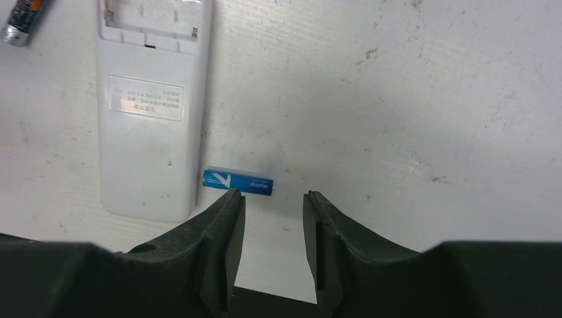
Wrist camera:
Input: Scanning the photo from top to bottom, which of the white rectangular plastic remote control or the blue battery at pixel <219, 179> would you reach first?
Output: the white rectangular plastic remote control
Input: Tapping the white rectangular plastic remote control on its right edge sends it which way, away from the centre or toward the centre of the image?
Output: away from the centre
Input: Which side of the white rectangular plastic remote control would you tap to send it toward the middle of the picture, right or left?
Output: left
